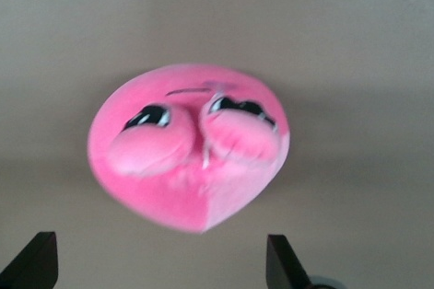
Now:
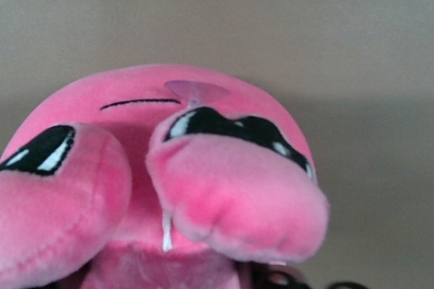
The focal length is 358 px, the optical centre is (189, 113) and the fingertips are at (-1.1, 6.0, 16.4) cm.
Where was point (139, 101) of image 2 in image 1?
[188, 90]
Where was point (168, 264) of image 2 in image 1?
[205, 174]
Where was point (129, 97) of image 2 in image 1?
[181, 87]
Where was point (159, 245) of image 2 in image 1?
[201, 165]
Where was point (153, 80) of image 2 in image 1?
[194, 78]
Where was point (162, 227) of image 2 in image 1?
[202, 157]
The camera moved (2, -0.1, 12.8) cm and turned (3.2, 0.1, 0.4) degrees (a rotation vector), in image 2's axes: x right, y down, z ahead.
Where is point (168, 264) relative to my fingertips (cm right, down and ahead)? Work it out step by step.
Same point in image 1: (205, 174)
Lens distortion: small
Without the rotation = (205, 174) rotated by (-3.2, -0.1, -0.4) degrees = (205, 195)
Disparity in y = 195 - 264 = -69 px
Pixels from centre = 195 - 113 = 82 px
Depth = (focal length × move down - pixels from centre × move ahead) / disparity = (358 × (-0.1) - 82 × 12.8) / (-69) = (-35.8 - 1049.6) / (-69) = -1085.4 / (-69) = 15.7 cm
Right of the camera = (x - centre x) × depth / focal length = (168 - 189) × 15.7 / 358 = -0.9 cm
Down from the camera = (y - centre y) × depth / focal length = (264 - 113) × 15.7 / 358 = 6.6 cm
Offset = (right, down, depth) - fingertips = (-0.9, 6.6, 15.7) - (-1.1, 6.0, 16.4) = (0.2, 0.6, -0.7) cm
Would the fingertips close on that exact spot? yes
